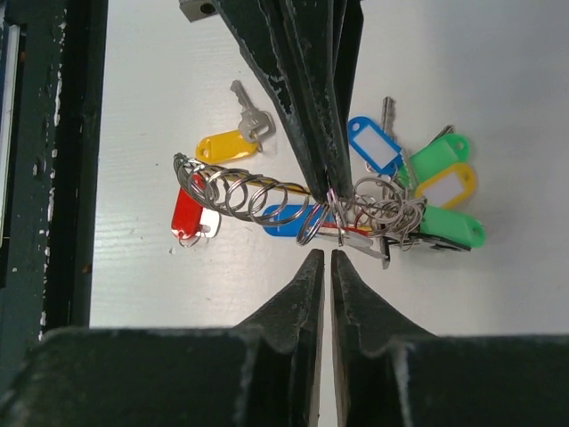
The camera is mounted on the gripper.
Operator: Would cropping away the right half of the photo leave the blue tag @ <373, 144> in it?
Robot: No
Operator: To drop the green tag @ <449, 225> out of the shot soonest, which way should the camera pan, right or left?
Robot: Left
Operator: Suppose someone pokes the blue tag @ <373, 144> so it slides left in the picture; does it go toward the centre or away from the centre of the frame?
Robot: Toward the centre
